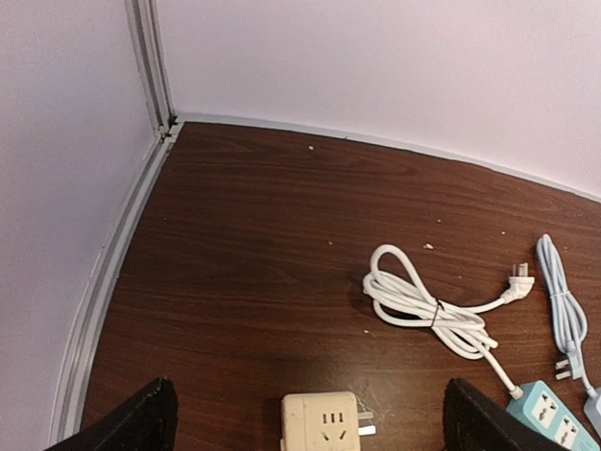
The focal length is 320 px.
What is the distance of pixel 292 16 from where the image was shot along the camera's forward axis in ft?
1.161

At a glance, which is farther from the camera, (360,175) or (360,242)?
(360,175)

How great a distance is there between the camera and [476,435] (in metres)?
0.066

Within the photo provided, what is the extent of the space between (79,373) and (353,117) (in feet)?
1.629

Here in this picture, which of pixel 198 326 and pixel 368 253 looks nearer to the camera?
pixel 198 326

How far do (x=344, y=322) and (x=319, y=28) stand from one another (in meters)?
0.359

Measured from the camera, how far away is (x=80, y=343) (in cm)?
27.2

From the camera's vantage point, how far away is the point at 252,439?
0.248 meters

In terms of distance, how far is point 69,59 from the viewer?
245mm

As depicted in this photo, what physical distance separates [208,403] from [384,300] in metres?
0.195

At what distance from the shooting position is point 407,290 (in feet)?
1.091

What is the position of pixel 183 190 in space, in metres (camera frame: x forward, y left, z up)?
(0.397, 0.150, 0.045)

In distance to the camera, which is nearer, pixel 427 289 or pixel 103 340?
pixel 103 340

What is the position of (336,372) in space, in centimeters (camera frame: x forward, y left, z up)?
(29.0, -3.5, -14.3)

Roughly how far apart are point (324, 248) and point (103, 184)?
291mm

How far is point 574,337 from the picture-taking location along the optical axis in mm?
297

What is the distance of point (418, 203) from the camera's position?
1.382 feet

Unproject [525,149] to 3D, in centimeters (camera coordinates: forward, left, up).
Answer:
(46.8, -39.8, 13.8)

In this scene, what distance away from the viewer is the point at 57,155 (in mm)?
261

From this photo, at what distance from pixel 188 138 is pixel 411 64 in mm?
336

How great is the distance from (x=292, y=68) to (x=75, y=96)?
0.284 metres
